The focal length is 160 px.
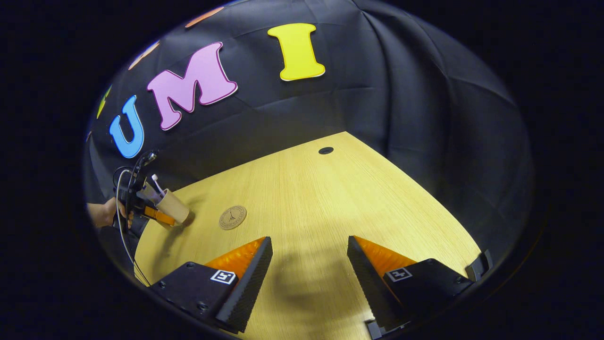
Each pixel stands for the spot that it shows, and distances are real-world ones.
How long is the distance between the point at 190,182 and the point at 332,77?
2.742 feet

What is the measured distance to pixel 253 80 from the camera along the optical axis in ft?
1.316

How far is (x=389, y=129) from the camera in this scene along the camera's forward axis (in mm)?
523

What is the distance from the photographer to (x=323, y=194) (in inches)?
12.92

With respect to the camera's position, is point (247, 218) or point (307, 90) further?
point (307, 90)

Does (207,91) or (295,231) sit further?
(207,91)

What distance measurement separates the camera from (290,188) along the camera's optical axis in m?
0.380

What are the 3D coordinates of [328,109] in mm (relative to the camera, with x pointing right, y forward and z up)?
(96, 529, 284)

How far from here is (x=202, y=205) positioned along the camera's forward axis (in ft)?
1.390

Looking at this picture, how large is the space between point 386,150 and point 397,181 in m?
0.362

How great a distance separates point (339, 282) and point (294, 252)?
0.311ft

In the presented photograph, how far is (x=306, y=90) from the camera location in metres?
0.464

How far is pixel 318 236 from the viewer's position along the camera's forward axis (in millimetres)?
240

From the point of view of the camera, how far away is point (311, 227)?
26.1 centimetres

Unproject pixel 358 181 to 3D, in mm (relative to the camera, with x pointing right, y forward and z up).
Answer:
(127, 331, -18)

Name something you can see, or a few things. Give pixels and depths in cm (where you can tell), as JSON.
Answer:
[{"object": "cup", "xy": [172, 208]}, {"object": "round brown coaster", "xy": [232, 217], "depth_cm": 33.9}, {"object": "cable", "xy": [121, 234]}, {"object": "light wooden desk", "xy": [330, 198], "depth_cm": 31.1}]

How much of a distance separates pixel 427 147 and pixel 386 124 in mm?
199

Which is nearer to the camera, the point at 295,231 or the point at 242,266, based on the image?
the point at 242,266
